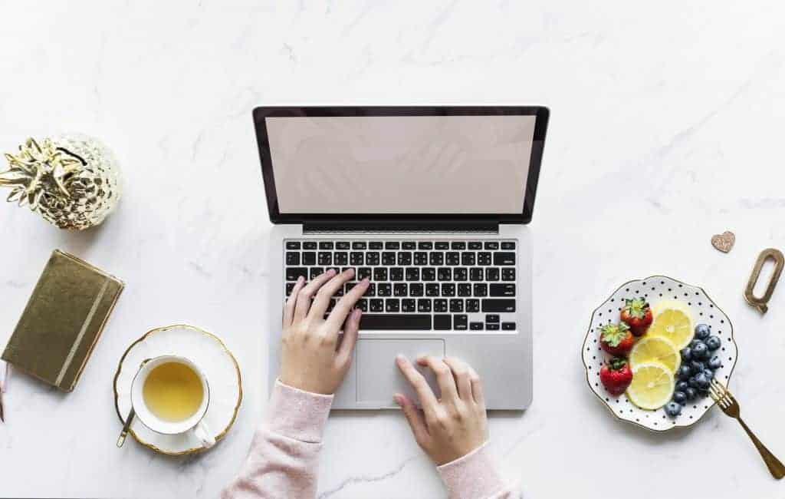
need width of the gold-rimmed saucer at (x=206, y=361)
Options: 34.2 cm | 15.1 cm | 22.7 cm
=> 15.1 cm
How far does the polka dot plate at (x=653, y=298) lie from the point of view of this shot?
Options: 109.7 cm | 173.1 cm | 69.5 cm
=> 109.7 cm
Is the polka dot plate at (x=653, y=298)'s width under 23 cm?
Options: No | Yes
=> Yes
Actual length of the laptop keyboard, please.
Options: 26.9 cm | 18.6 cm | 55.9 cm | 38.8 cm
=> 26.9 cm
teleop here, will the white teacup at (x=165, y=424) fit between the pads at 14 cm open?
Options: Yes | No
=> Yes
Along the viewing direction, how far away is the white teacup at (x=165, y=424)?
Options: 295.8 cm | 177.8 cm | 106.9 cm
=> 106.9 cm
